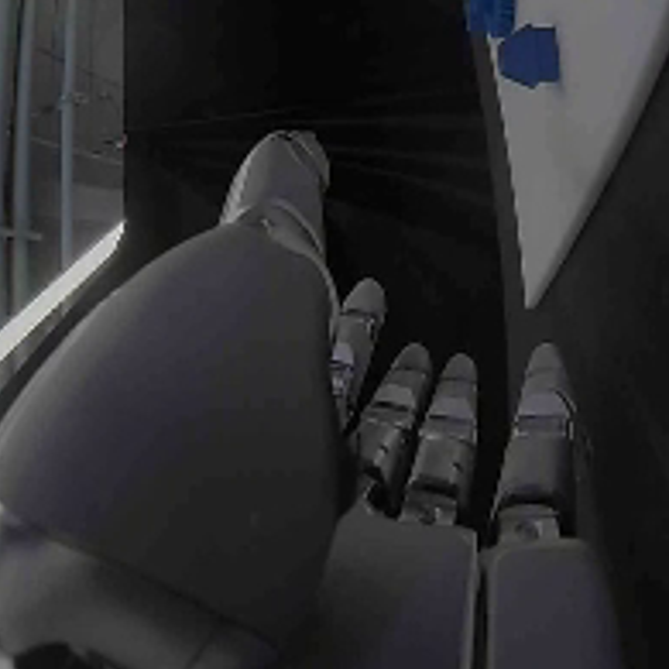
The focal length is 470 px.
The z-distance from the camera to point (x=608, y=519) is 0.147 m.
The z-distance from the camera to point (x=588, y=307) is 0.171 m.
The z-distance from the camera to point (x=560, y=25) is 0.148 m.
The z-distance from the camera to point (x=632, y=276) is 0.128 m.
The z-distance from the camera to point (x=554, y=108) is 0.172 m.
The z-distance from the camera to point (x=5, y=42) is 1.710 m.
Point (x=554, y=108) and point (x=560, y=25) sit about 0.029 m from each other.
